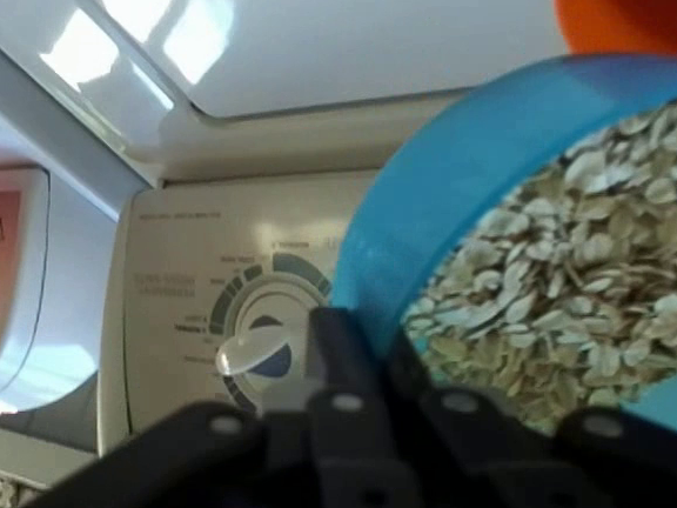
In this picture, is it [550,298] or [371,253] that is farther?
[550,298]

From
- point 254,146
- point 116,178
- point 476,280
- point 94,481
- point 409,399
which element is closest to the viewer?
point 94,481

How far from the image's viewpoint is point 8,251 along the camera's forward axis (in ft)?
1.84

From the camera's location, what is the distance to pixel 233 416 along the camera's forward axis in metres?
0.12

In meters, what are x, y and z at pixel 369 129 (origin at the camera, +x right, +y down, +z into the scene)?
(0.014, -0.059, 0.419)

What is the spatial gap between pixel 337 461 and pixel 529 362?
0.12m

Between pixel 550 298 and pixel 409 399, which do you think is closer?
pixel 409 399

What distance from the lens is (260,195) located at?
0.45 meters

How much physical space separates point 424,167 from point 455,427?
0.06 m

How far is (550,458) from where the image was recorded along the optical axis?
118 mm

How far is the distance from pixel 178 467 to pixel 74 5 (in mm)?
340

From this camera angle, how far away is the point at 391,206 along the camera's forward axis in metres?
0.17

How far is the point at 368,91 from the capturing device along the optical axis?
0.40 metres

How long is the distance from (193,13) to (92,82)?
0.10 meters

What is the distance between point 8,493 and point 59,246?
44.1 cm

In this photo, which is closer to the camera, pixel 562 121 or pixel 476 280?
pixel 562 121

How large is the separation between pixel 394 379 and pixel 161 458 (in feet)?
0.15

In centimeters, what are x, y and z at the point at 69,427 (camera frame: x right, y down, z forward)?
(-27.8, 18.1, 86.2)

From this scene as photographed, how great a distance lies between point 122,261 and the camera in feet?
1.61

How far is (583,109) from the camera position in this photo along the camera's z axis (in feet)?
0.49

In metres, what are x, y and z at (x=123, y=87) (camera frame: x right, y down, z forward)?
(-0.113, -0.088, 0.446)

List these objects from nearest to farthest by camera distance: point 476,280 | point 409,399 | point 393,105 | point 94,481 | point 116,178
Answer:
1. point 94,481
2. point 409,399
3. point 476,280
4. point 393,105
5. point 116,178

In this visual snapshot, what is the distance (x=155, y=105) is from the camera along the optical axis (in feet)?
1.49
